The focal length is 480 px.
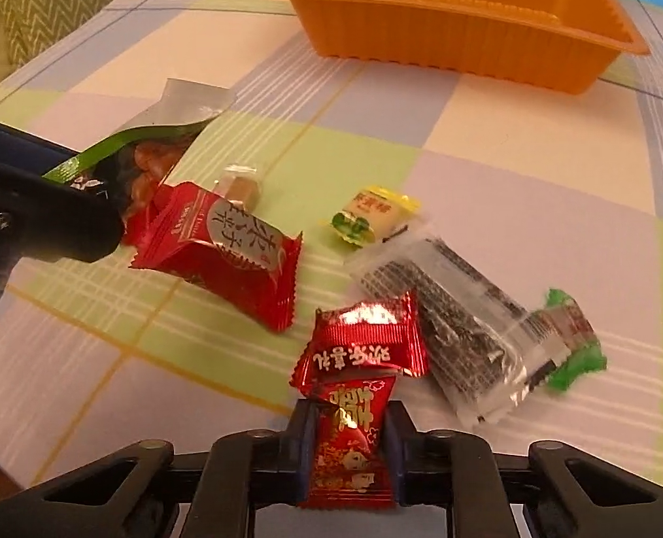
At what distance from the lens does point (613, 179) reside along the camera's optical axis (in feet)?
0.861

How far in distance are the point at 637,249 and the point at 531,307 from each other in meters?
0.083

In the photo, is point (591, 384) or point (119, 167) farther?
point (591, 384)

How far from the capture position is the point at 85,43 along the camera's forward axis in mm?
418

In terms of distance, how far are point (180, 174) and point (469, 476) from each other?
240 millimetres

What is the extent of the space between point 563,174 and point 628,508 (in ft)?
0.801

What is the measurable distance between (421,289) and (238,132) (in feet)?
0.556

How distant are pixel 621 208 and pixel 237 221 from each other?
211 millimetres

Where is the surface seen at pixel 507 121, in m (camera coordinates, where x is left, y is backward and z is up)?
(-0.115, -0.298, 0.099)

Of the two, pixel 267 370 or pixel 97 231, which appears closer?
pixel 97 231

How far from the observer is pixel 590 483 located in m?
0.072

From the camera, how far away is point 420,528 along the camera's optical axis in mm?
145

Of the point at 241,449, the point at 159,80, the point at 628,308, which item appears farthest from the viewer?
the point at 159,80

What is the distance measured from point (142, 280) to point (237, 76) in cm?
19.5

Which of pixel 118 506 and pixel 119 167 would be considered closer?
pixel 118 506

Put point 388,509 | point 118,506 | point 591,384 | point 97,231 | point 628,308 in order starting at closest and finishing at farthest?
1. point 118,506
2. point 97,231
3. point 388,509
4. point 591,384
5. point 628,308

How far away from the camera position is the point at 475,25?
29.2 centimetres

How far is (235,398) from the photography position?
0.590 feet

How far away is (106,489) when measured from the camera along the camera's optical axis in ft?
0.245

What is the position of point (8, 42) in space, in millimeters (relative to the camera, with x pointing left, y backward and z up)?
(875, -1005, 624)

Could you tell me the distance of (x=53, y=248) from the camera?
111mm

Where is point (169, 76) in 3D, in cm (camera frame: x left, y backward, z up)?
(12.8, -35.0, 15.3)

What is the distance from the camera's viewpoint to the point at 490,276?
0.216 meters
